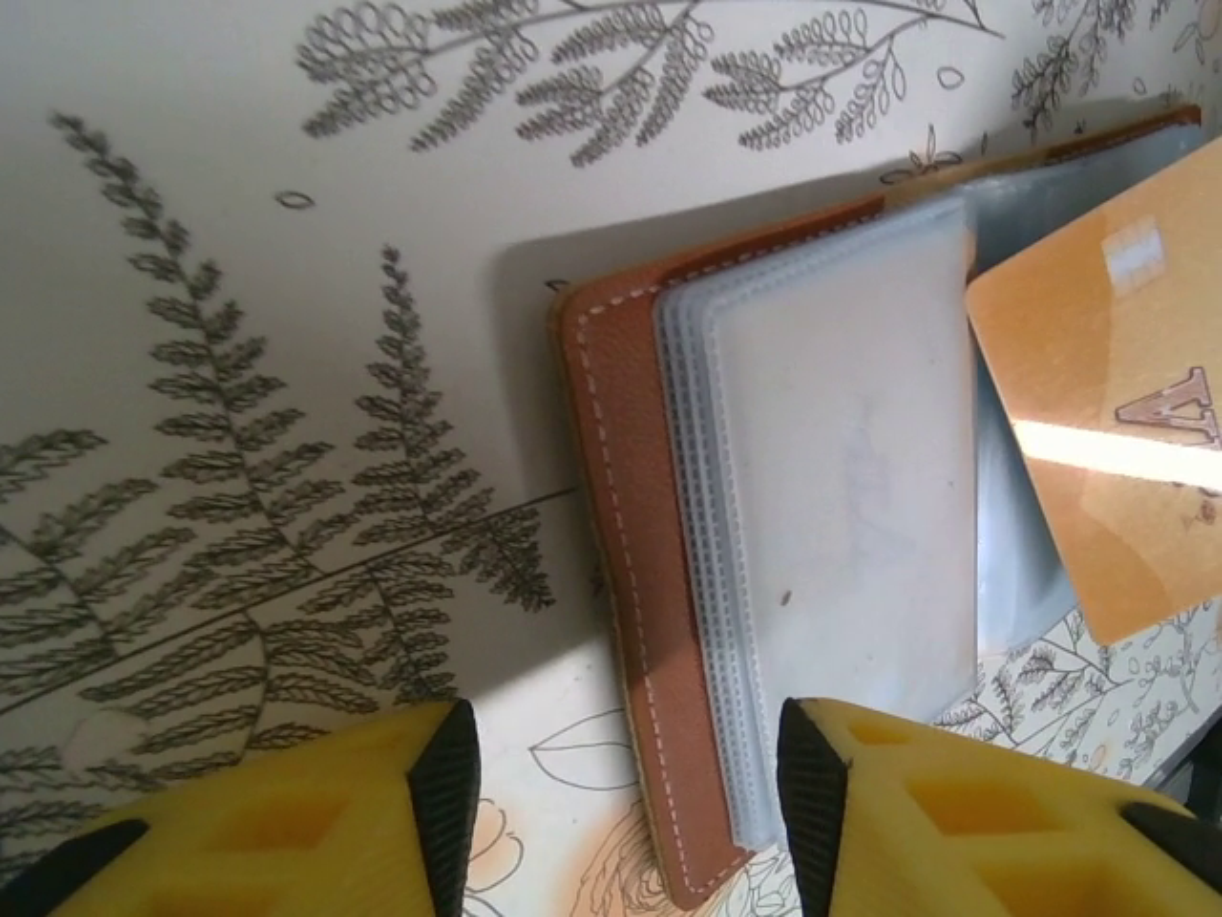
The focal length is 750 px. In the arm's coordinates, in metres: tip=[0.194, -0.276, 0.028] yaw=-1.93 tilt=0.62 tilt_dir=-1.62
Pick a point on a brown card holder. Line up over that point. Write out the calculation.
Brown card holder: pixel (604, 339)
Where the gripper would land: (571, 677)
Error right in the picture ≈ 0.000 m
Error up in the picture ≈ 0.049 m
Picture right, in the arm's axes = (cos(yaw), sin(yaw)) = (cos(-1.93), sin(-1.93)) = (-0.352, -0.936)
Picture up, in the arm's axes = (-sin(yaw), cos(yaw)) = (0.936, -0.352)
Move = error right * picture right + error up * picture up = 0.000 * (-0.352, -0.936) + 0.049 * (0.936, -0.352) = (0.046, -0.017) m
Target = tip + move = (0.194, -0.276) + (0.046, -0.017) = (0.240, -0.293) m
Length of the move = sqrt(0.046^2 + (-0.017)^2) = 0.049 m
Already lined up (within 0.02 m)? 0.049 >= 0.02, so no
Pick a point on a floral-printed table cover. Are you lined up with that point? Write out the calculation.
Floral-printed table cover: pixel (294, 220)
Where the gripper would land: (571, 677)
Error right in the picture ≈ -0.030 m
Error up in the picture ≈ 0.062 m
Picture right, in the arm's axes = (cos(yaw), sin(yaw)) = (cos(-1.93), sin(-1.93)) = (-0.352, -0.936)
Picture up, in the arm's axes = (-sin(yaw), cos(yaw)) = (0.936, -0.352)
Move = error right * picture right + error up * picture up = -0.030 * (-0.352, -0.936) + 0.062 * (0.936, -0.352) = (0.069, 0.006) m
Target = tip + move = (0.194, -0.276) + (0.069, 0.006) = (0.263, -0.270) m
Length of the move = sqrt(0.069^2 + 0.006^2) = 0.069 m
Lined up (within 0.02 m)? 0.069 >= 0.02, so no
